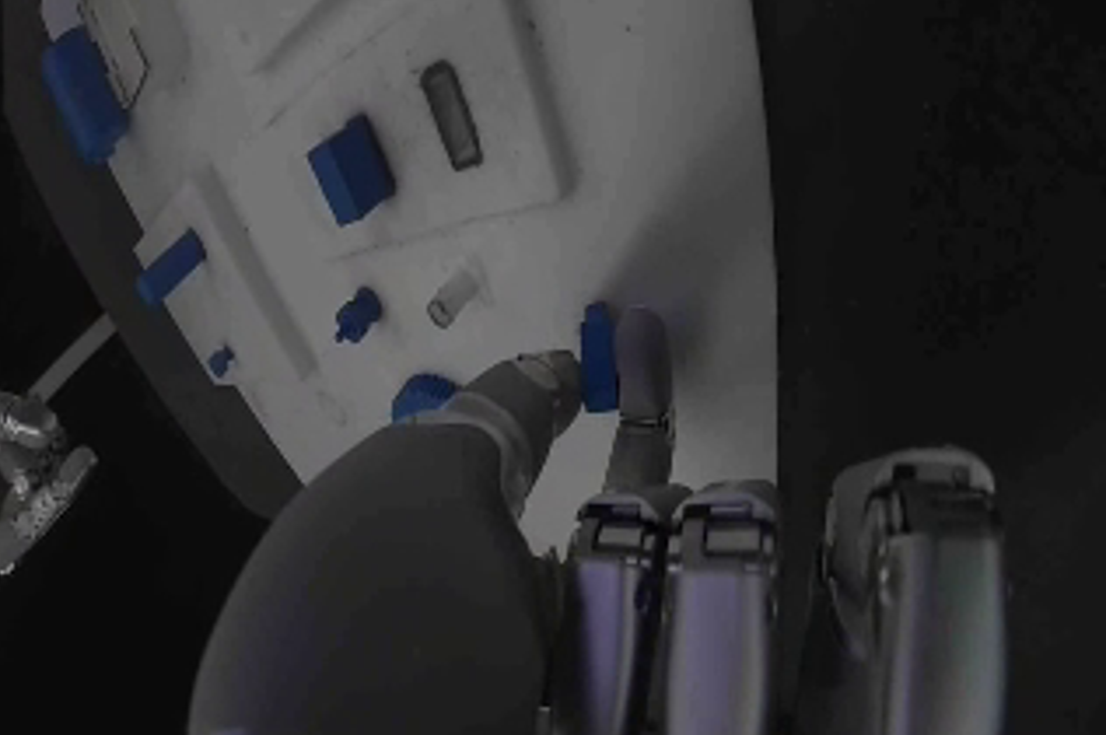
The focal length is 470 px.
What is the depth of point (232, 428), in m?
0.465
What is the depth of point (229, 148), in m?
0.177
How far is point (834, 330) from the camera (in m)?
0.117
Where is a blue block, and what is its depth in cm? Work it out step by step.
Position in the image: (348, 166)
Opposite edges: (336, 136), (369, 210)
Size in the image = sqrt((369 - 336)^2 + (210 - 136)^2) = 81 px
Physical size ≈ 2.1 cm
Distance from the camera = focal length * physical size / size in the image = 470 * 2.1 / 81 = 12.2 cm
